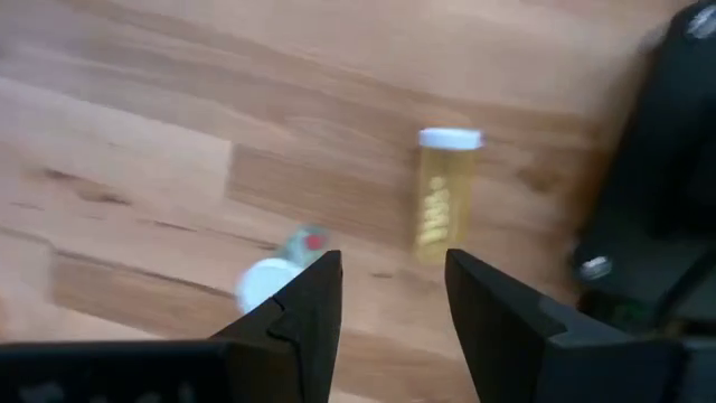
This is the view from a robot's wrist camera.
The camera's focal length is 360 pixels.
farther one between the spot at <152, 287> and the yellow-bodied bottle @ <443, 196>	spot at <152, 287>
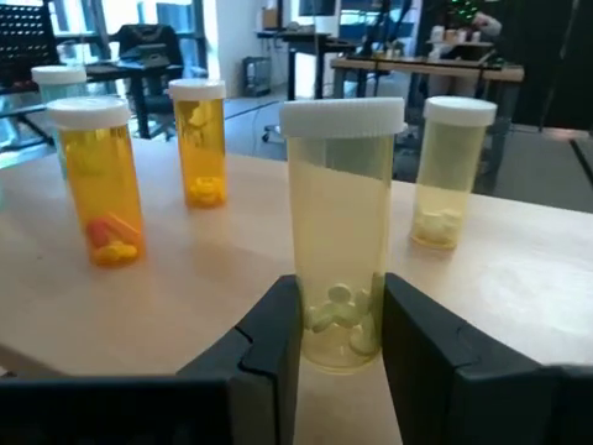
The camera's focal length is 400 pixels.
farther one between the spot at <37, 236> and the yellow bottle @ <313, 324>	spot at <37, 236>
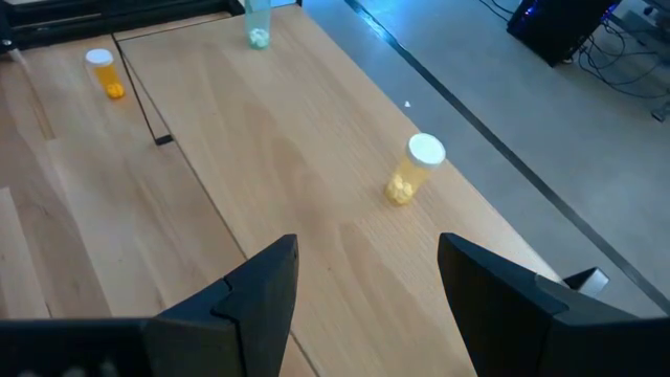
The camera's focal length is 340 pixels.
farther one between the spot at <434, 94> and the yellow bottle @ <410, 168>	spot at <434, 94>
